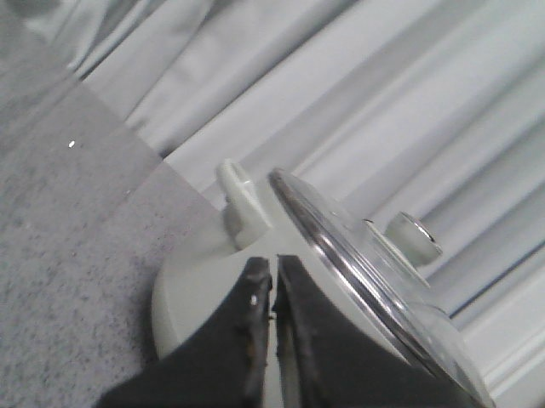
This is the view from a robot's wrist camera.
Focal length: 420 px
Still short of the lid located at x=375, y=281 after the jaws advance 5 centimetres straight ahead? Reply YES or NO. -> YES
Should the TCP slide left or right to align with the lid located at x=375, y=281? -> right
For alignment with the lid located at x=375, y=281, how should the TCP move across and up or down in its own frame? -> right 6.0 centimetres, down 6.3 centimetres
